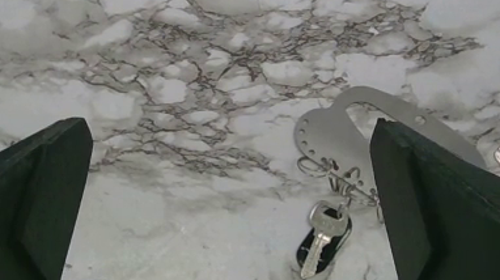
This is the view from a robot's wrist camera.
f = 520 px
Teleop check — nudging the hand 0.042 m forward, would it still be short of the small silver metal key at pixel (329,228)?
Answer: Yep.
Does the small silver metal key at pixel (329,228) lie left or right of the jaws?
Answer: Easy: right.
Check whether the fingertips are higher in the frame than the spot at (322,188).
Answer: Yep.
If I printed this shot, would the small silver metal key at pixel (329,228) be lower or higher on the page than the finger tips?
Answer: In the shot, the small silver metal key at pixel (329,228) appears lower than the finger tips.
